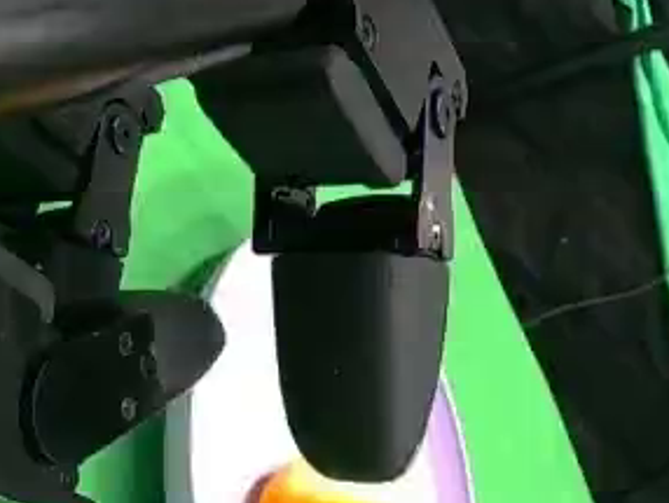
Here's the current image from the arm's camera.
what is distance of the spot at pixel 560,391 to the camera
986 mm
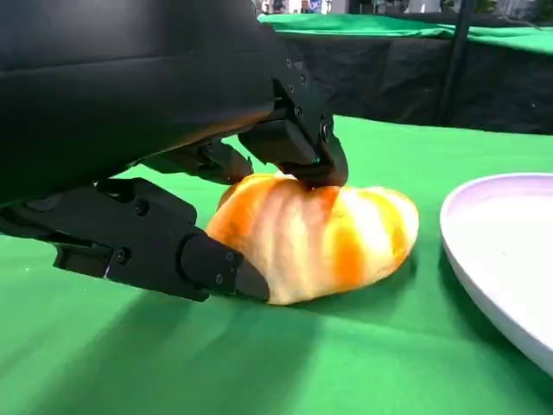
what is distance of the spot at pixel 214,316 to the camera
149 mm
